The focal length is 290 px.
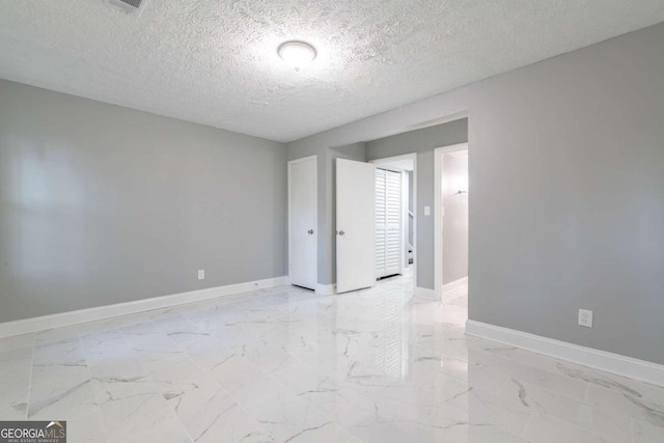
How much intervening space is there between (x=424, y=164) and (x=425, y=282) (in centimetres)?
168

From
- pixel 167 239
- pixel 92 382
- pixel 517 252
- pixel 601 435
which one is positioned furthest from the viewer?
pixel 167 239

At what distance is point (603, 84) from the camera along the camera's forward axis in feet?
6.98

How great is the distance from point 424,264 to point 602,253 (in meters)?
2.14

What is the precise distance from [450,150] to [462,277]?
2065mm

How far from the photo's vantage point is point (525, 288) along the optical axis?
2.48 metres

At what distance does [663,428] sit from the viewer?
1516mm

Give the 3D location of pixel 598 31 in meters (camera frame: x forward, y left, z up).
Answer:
(2.01, -1.84, 1.31)

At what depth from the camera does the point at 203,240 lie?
402 cm

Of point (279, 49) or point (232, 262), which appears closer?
point (279, 49)

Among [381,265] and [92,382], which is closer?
[92,382]

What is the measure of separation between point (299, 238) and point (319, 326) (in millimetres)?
1945

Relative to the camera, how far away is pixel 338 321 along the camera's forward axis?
10.4 ft

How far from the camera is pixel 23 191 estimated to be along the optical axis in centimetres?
279

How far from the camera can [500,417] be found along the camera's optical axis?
5.27 feet

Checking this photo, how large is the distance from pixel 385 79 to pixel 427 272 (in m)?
2.63

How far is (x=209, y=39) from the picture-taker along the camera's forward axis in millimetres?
2098

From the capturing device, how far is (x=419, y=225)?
13.8ft

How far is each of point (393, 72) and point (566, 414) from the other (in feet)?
8.76

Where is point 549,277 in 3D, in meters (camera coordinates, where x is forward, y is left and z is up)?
(2.36, -1.76, -0.45)

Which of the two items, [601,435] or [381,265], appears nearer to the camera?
[601,435]

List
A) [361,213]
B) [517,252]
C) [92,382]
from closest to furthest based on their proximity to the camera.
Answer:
[92,382] < [517,252] < [361,213]

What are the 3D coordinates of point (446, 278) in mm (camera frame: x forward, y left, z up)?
(4266, -1679, -836)
